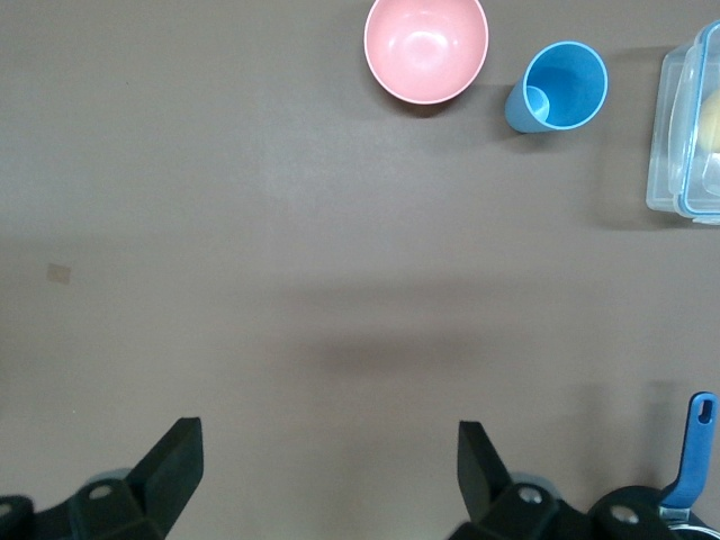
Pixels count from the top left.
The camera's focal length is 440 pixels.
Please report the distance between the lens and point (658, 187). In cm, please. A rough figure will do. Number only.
52
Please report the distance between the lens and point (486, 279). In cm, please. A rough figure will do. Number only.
56
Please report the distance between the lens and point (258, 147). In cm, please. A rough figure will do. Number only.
54
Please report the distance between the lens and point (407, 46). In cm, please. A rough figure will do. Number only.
51
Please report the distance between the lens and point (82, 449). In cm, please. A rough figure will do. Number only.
61
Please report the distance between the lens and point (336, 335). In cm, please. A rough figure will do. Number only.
57
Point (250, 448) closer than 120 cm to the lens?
Yes
